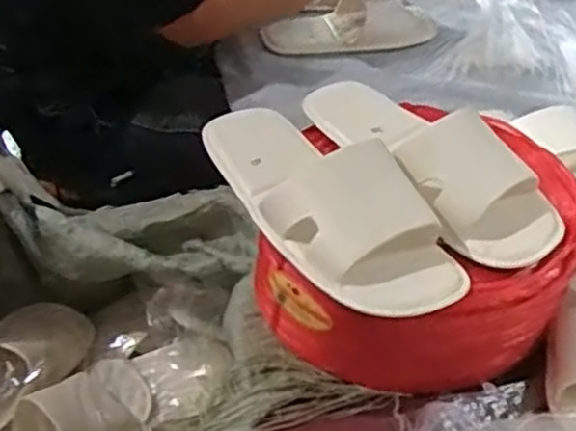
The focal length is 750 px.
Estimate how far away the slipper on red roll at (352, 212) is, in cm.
60.7
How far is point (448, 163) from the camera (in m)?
0.625
